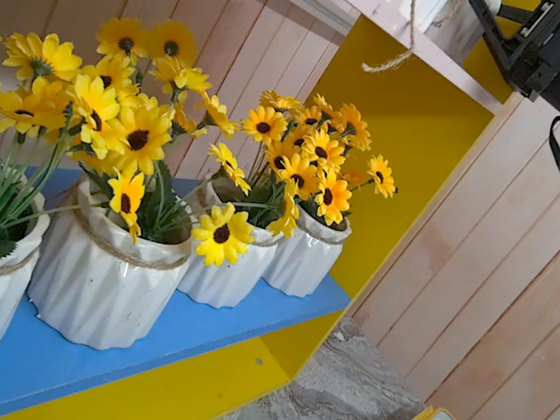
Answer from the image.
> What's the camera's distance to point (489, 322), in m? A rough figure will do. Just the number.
0.82
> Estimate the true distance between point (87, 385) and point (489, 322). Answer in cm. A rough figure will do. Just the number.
68
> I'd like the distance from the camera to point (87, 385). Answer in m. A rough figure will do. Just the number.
0.32
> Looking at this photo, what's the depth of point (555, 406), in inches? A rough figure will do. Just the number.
30
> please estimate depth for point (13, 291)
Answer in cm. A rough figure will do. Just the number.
26
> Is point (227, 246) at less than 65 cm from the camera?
Yes
